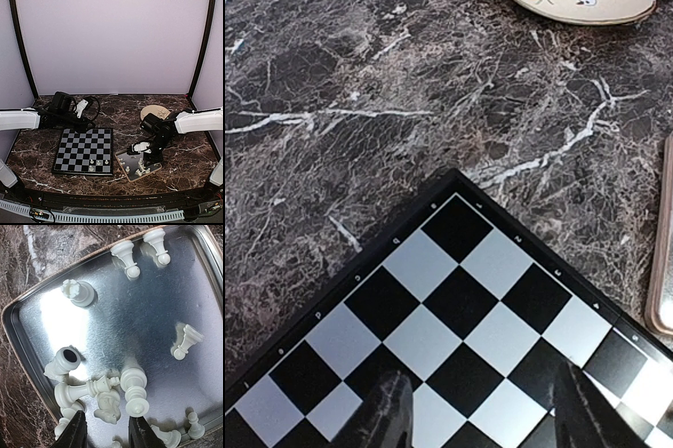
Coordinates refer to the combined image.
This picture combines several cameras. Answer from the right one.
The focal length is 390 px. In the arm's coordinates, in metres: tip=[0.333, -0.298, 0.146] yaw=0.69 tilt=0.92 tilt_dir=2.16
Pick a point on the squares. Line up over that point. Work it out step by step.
Squares: at (462, 326)
Where the gripper would land: (456, 380)
Error right in the picture: about 0.003 m
Error up in the picture: about 0.031 m
Picture right, in the arm's axes = (cos(yaw), sin(yaw)) = (cos(0.69), sin(0.69)) = (0.771, 0.637)
Picture up, in the arm's axes = (-sin(yaw), cos(yaw)) = (-0.637, 0.771)
Move = error right * picture right + error up * picture up = 0.003 * (0.771, 0.637) + 0.031 * (-0.637, 0.771) = (-0.017, 0.026) m
Goal = tip + move = (0.333, -0.298) + (-0.017, 0.026) = (0.316, -0.272) m
Distance to move = sqrt((-0.017)^2 + 0.026^2) = 0.031 m
Lined up to begin with (within 0.02 m)? 0.031 >= 0.02, so no
